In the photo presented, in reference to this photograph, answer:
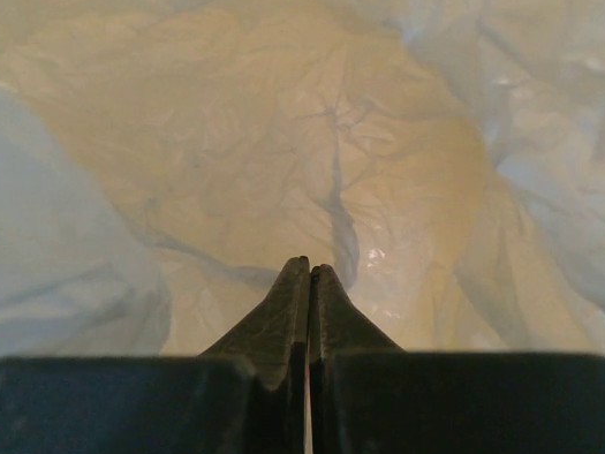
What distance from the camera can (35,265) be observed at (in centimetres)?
18.7

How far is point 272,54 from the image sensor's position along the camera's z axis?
0.192 meters

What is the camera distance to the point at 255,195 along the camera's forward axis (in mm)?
195

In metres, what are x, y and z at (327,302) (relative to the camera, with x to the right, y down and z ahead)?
(0.006, 0.016, 0.107)

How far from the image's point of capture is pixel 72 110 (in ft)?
0.622

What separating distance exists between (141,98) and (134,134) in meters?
0.014

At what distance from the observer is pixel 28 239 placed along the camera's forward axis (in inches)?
7.36

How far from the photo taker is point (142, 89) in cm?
19.0

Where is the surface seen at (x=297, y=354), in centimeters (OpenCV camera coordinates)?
(-0.1, 2.1, 8.2)

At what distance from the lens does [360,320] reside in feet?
0.320

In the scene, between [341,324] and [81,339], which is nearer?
[341,324]

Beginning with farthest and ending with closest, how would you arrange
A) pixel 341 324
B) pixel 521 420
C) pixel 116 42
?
pixel 116 42 > pixel 341 324 > pixel 521 420

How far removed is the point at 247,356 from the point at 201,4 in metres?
0.153

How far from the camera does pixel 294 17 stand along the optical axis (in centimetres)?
19.1

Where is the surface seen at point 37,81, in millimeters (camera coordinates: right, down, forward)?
(-98, -54, 186)

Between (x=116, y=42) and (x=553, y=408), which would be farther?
(x=116, y=42)

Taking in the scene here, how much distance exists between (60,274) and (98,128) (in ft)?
0.187

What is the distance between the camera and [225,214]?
0.196 meters

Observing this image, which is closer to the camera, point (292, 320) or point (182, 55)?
point (292, 320)

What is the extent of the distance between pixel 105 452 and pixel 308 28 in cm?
18.5

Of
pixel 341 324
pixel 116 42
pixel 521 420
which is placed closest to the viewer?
pixel 521 420

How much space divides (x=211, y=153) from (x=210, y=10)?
0.054 metres
